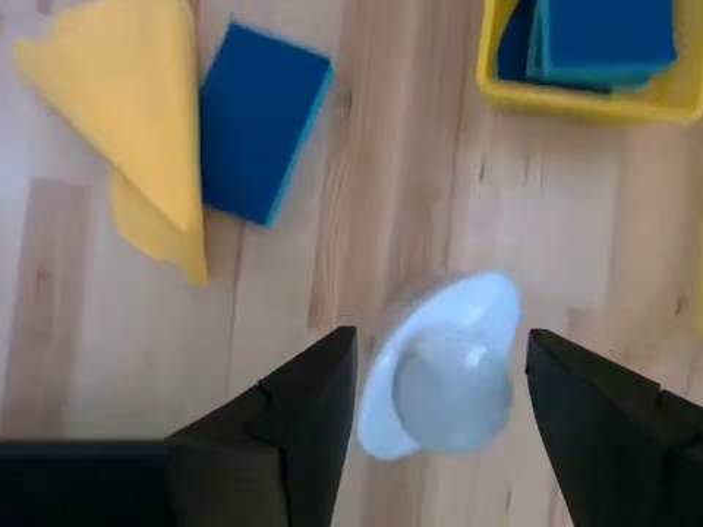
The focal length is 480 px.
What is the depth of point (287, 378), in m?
0.077
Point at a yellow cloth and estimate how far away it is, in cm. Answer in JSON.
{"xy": [110, 68], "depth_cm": 26.9}
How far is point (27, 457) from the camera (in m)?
0.035
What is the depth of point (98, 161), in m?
0.289
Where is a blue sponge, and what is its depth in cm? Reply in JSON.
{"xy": [267, 82], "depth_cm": 27.5}
